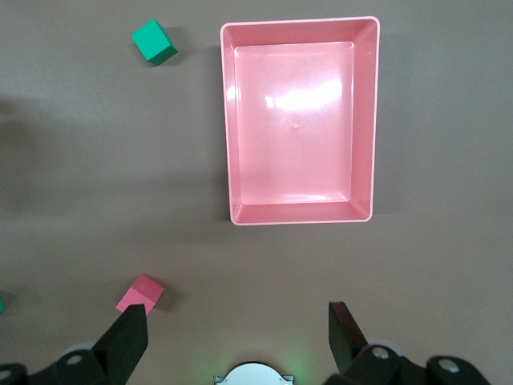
Question: Could you tell me the width of the green cube at (152, 39)? Use a full sentence.
Answer: The real-world width of the green cube at (152, 39) is close to 0.054 m.

Question: Give me the range from the camera to the pink cube at (145, 292). Use a full sentence.
Answer: Relative to the camera, the pink cube at (145, 292) sits at a depth of 0.634 m.

